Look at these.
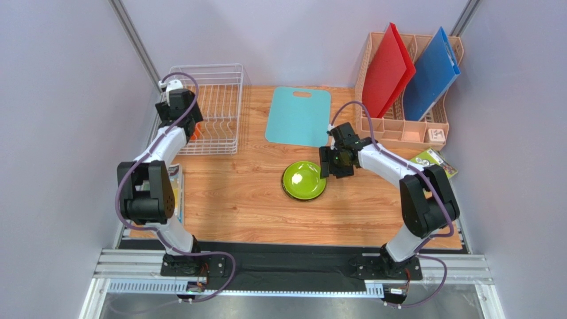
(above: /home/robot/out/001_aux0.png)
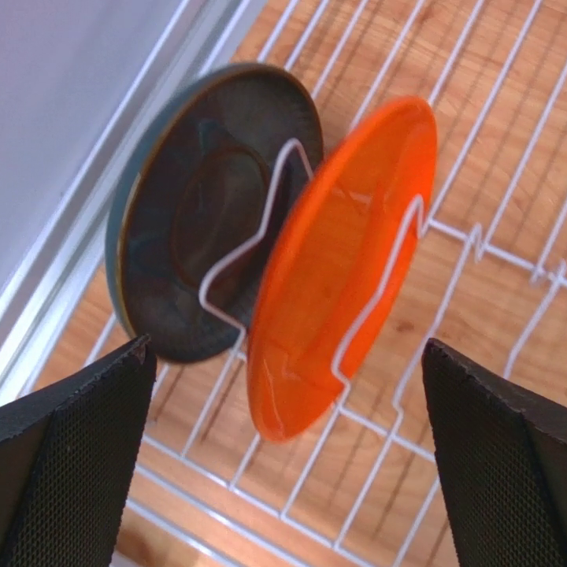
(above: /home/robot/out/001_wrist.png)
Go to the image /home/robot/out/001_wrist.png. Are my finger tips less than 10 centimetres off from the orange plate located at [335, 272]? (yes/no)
yes
